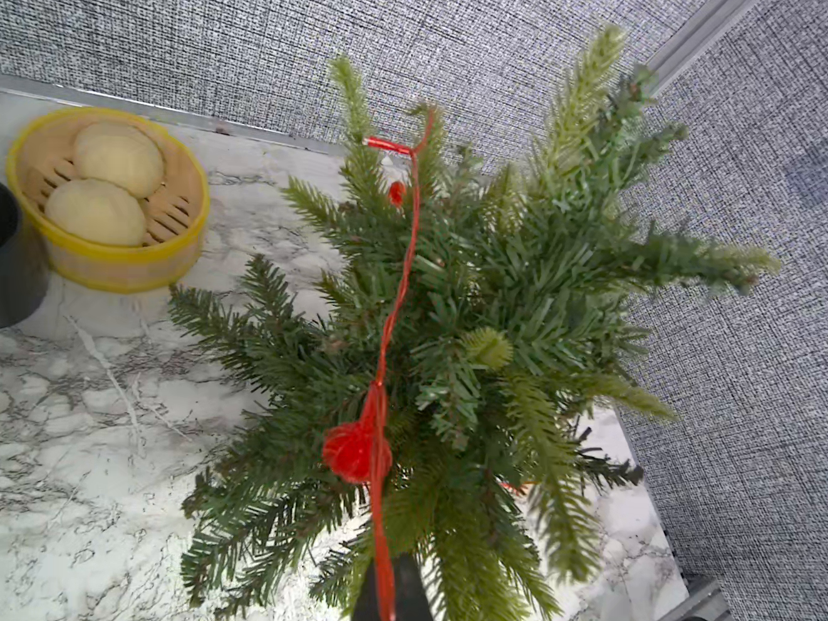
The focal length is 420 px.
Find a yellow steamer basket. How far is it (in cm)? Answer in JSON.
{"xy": [103, 266], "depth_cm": 37.6}
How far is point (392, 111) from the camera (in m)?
0.650
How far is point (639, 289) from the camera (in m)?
0.174
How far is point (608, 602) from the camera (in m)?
0.554
